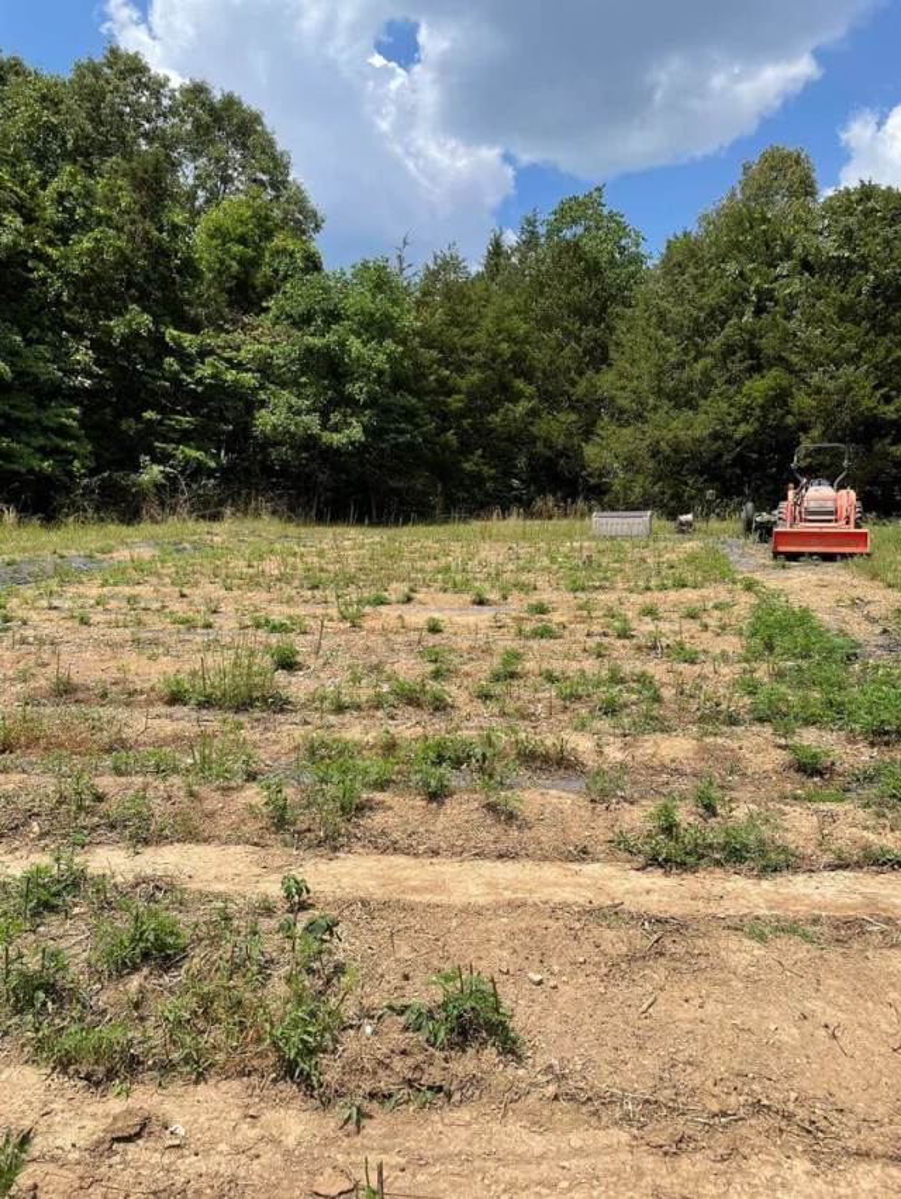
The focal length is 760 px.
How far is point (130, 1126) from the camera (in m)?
2.012
